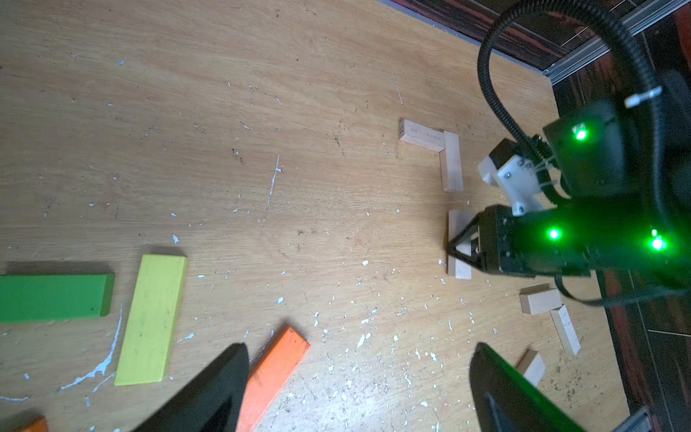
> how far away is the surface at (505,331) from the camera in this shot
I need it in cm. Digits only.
37.2
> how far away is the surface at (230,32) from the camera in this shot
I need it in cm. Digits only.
27.6
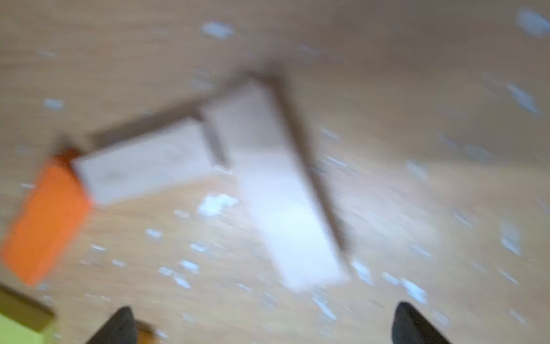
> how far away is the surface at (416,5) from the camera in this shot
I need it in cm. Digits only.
11.9
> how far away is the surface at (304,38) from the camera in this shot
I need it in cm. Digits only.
13.0
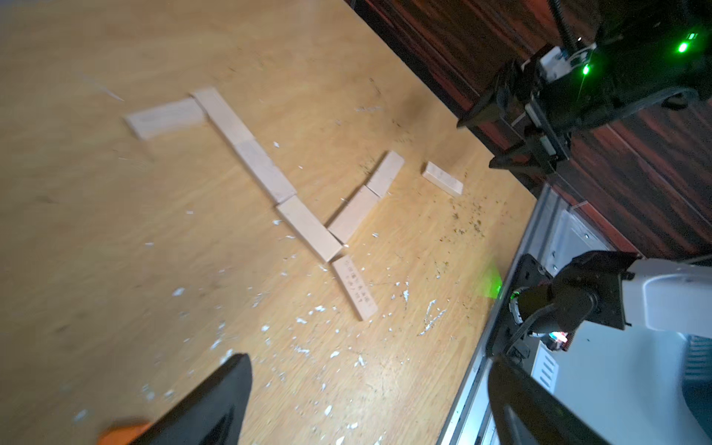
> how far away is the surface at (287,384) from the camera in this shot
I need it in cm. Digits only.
25.4
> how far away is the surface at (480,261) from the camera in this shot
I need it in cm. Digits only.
41.2
